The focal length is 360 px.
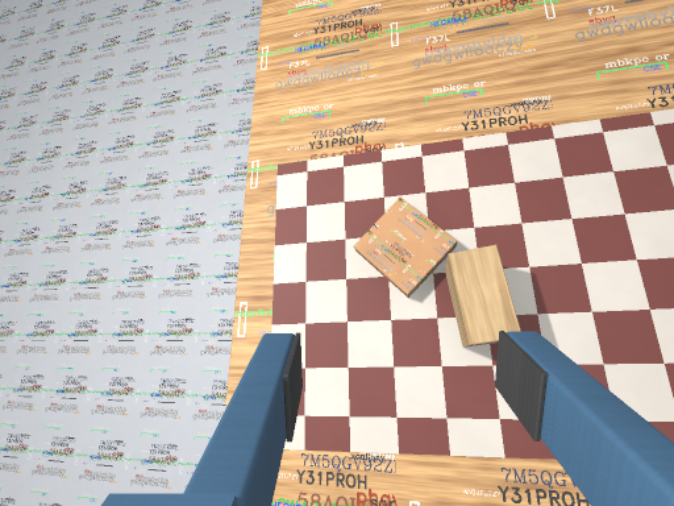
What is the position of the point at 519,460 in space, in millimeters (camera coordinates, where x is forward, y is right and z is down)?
(349, 176, 200)

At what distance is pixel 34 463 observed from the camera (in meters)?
1.377

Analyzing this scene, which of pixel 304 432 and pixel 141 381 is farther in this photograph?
pixel 141 381

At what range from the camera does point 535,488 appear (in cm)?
34.0

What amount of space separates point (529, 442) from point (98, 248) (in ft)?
5.814

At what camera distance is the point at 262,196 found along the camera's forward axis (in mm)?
499

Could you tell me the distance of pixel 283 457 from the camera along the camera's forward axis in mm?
398

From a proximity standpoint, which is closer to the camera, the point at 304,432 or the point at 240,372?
the point at 304,432

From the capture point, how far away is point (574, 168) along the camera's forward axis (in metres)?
0.412

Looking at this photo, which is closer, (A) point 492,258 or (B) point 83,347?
(A) point 492,258

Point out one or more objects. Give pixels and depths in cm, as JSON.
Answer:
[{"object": "block", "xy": [481, 295], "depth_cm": 33.4}, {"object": "box", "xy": [404, 247], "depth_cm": 40.7}]

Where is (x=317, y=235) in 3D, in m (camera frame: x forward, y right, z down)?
(0.461, -0.024, -0.023)

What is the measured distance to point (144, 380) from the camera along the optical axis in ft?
4.496

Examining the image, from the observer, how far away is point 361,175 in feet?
1.545

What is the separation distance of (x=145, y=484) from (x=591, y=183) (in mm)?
1552

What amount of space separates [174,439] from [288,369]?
1435mm

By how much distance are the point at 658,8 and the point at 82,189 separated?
2.051 meters

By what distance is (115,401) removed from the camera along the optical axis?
137.3cm
